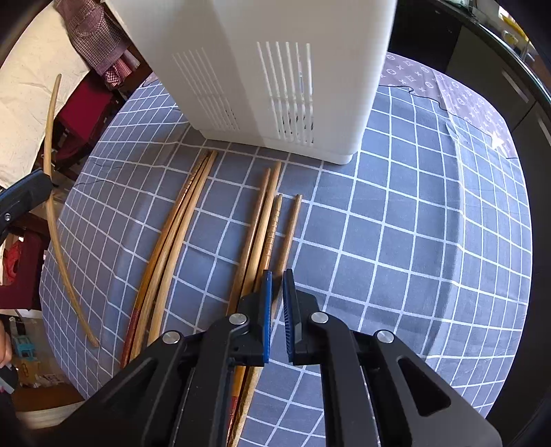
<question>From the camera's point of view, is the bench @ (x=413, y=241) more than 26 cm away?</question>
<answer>no</answer>
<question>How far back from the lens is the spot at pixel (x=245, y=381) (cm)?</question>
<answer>around 11.4 cm</answer>
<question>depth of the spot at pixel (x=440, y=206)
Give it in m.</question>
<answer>around 0.126 m</answer>
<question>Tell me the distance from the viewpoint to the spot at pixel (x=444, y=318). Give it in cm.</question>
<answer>around 10.3 cm</answer>
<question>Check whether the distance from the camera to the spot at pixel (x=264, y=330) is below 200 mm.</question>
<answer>yes</answer>
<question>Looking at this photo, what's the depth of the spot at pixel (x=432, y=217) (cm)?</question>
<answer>around 12.5 cm</answer>
